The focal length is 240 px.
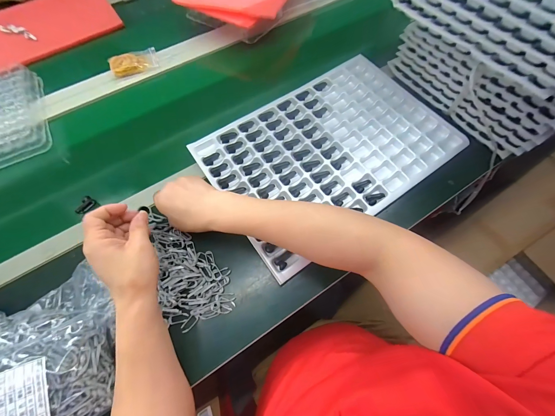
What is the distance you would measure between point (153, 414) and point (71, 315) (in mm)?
208

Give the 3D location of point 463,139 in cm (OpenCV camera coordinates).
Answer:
(37.0, -13.7, 47.3)

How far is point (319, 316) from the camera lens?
0.57m

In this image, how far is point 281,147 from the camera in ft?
1.58

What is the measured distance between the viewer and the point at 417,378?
0.22 m

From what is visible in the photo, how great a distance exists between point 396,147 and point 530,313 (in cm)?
35.3

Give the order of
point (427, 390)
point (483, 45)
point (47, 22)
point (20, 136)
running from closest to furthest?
point (427, 390) < point (483, 45) < point (20, 136) < point (47, 22)

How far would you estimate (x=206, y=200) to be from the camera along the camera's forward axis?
1.154ft

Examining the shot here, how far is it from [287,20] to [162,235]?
68.3cm

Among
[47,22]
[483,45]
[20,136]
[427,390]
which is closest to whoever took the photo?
[427,390]

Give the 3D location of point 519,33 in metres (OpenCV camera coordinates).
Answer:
(0.330, -0.238, 0.324)

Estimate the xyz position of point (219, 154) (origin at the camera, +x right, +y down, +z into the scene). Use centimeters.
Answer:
(-11.8, -10.9, 48.3)

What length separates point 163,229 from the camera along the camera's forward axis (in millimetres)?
427

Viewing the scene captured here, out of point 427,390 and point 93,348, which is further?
point 93,348

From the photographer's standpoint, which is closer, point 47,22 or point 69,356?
point 69,356

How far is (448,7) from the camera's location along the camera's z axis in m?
0.38

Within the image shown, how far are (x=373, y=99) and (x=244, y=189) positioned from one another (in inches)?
14.01

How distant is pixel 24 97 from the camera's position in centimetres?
52.0

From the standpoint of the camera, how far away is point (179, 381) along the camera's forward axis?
314mm

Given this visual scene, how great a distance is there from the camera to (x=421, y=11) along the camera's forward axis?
420mm

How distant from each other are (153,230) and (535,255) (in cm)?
117.8

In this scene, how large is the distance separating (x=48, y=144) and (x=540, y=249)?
1440 millimetres
